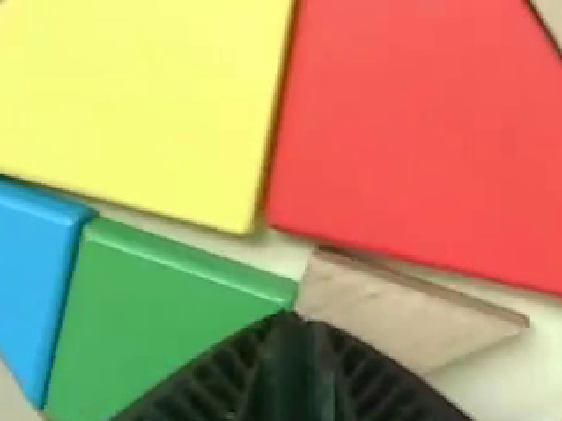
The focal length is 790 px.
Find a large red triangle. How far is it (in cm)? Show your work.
Position in the image: (444, 141)
Endpoints: (268, 207), (549, 36)
Apparent size = √((549 - 268)² + (207 - 36)²) = 329 px
Physical size ≈ 4.7 cm
Distance from the camera = focal length × physical size / apparent size = 790 × 4.7 / 329 = 11.3 cm
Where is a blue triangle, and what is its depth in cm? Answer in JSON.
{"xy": [6, 238], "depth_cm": 12.6}
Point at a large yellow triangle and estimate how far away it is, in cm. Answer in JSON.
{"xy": [115, 80], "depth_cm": 11.8}
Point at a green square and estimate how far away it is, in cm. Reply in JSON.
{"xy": [154, 300], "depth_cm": 12.4}
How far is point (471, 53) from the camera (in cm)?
11.0
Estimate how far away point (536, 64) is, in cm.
10.9
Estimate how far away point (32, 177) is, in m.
0.123
